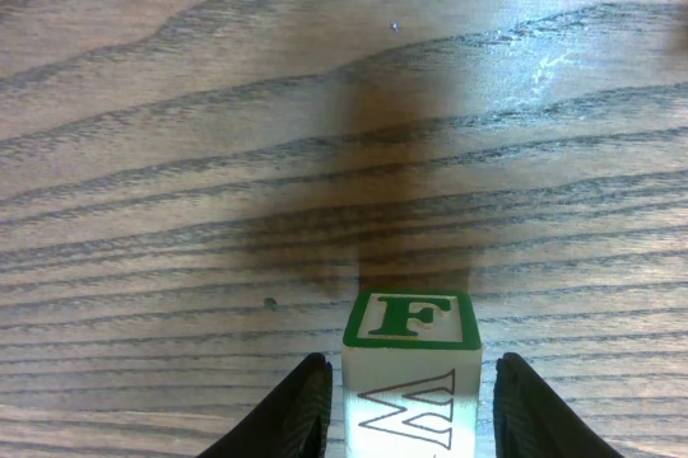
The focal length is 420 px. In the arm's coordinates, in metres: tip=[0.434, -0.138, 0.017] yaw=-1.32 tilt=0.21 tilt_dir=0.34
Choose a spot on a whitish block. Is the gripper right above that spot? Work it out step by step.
Whitish block: at (412, 342)
Where the gripper would land: (402, 376)
Error right in the picture ≈ 0.003 m
Error up in the picture ≈ 0.015 m
Picture right, in the arm's axes = (cos(yaw), sin(yaw)) = (cos(-1.32), sin(-1.32)) = (0.248, -0.969)
Picture up, in the arm's axes = (-sin(yaw), cos(yaw)) = (0.969, 0.248)
Move = error right * picture right + error up * picture up = 0.003 * (0.248, -0.969) + 0.015 * (0.969, 0.248) = (0.015, 0.001) m
New position = tip + move = (0.434, -0.138) + (0.015, 0.001) = (0.449, -0.137) m
Length of the move = sqrt(0.015^2 + 0.001^2) = 0.015 m
Lined up (within 0.02 m)? 0.015 < 0.02, so yes
